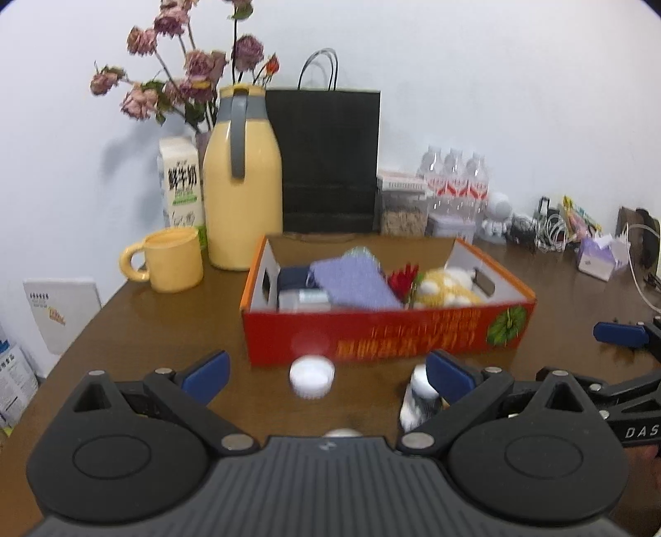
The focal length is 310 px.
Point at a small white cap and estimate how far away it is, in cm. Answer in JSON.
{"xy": [310, 374], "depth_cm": 27.4}
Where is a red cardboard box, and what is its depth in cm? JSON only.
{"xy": [343, 334], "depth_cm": 28.6}
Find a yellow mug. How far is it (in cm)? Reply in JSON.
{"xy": [173, 256], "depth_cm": 41.6}
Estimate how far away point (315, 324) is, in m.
0.277
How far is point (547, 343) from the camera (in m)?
0.339
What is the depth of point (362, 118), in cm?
55.2
